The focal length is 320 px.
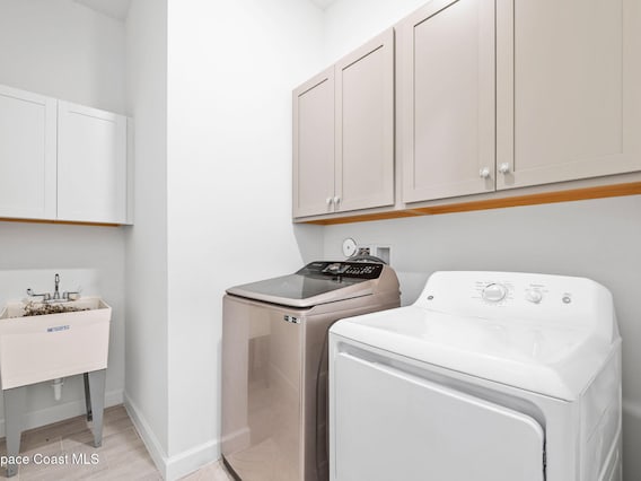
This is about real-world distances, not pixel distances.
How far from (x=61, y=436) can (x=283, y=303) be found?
1883mm

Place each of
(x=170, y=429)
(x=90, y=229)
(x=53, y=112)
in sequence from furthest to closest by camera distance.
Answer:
(x=90, y=229), (x=53, y=112), (x=170, y=429)

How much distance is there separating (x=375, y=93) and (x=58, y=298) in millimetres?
2333

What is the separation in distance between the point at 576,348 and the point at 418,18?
4.56ft

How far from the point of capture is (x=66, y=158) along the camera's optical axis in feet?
6.58

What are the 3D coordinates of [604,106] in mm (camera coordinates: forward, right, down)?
(987, 830, -393)

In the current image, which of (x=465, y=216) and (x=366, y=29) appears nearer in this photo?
(x=465, y=216)

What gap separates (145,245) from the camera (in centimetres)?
195

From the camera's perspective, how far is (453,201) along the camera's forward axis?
136 cm

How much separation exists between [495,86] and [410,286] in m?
1.04

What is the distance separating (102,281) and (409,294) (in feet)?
7.13

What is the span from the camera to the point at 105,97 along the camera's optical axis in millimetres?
2357

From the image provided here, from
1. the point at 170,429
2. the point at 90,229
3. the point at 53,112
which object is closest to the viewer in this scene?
the point at 170,429

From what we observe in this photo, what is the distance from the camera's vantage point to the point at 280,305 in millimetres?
1349

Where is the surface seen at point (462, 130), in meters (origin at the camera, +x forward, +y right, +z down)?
(1.30, 0.55, -0.43)

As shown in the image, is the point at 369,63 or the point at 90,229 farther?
the point at 90,229

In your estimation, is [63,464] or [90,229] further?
[90,229]

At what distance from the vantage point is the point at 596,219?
125 cm

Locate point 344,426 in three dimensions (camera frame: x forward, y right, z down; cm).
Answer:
(105, 8, 60)

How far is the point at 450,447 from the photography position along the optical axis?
0.78m

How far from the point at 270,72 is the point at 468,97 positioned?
1.29 metres

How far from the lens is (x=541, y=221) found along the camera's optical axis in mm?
1380

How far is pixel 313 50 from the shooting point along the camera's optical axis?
231 centimetres
